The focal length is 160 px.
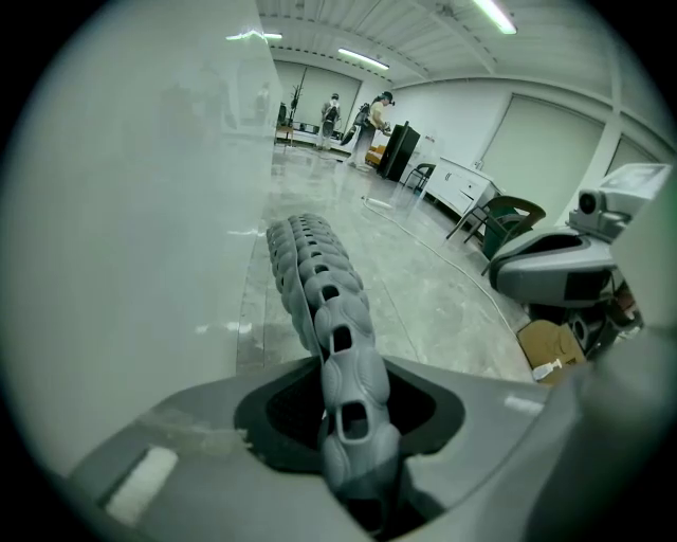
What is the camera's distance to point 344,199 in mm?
1113

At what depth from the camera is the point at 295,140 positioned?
411.7 centimetres

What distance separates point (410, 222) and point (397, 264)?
0.689m

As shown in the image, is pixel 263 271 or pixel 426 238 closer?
pixel 263 271

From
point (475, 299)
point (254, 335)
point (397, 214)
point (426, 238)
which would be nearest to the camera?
point (254, 335)

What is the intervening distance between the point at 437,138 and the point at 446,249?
2.920m

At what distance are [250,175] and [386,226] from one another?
82.1 centimetres

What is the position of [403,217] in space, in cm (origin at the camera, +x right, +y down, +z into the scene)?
(50.7, -46.2, 123.5)

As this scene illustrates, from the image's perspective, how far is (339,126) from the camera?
158.35 inches

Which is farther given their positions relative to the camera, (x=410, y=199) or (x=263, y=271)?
(x=410, y=199)

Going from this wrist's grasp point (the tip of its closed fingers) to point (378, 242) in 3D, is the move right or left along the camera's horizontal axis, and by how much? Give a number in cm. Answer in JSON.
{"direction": "right", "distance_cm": 17.3}

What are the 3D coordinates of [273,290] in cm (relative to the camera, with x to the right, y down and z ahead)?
(-19.3, 4.9, 42.5)

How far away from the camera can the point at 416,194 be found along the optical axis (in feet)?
8.352

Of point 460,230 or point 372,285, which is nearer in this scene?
point 372,285

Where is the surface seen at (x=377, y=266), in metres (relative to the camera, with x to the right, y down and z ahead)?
(0.143, -0.028, 0.646)

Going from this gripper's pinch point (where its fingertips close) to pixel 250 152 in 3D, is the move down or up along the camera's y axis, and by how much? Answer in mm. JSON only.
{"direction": "up", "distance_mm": 365}

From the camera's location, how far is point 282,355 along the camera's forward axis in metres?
0.318

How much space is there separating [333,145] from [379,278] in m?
5.694

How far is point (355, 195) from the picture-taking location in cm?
128.4

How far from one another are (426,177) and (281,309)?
3.301m

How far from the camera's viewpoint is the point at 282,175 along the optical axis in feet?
3.939

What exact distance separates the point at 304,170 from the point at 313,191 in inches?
25.56

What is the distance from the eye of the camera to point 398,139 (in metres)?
2.194

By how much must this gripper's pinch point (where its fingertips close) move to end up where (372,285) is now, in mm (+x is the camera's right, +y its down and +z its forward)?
(100, -10, 448)

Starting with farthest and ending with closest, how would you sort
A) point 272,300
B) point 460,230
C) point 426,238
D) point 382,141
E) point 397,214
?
point 382,141
point 460,230
point 397,214
point 426,238
point 272,300

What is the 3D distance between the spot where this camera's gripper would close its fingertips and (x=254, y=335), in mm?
316

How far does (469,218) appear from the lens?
6.180ft
